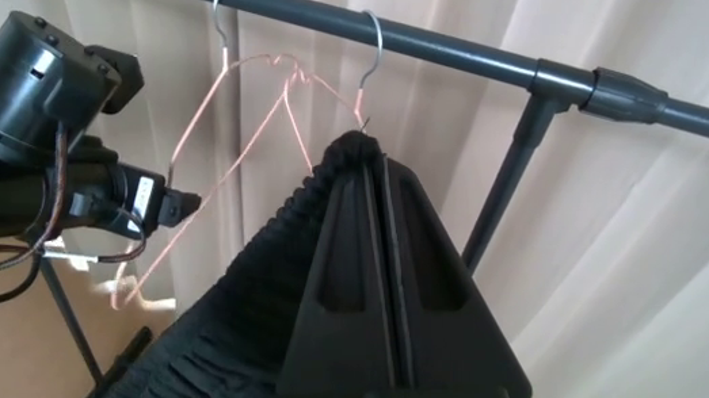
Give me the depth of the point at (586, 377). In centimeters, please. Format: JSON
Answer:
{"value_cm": 90.8}
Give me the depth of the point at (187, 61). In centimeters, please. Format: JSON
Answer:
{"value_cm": 71.3}
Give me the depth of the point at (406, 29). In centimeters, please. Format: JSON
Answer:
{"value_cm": 32.5}
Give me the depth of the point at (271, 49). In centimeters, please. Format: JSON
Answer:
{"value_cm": 64.6}
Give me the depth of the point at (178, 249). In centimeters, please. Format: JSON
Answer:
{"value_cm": 109.9}
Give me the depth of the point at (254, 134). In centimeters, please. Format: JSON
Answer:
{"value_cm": 76.8}
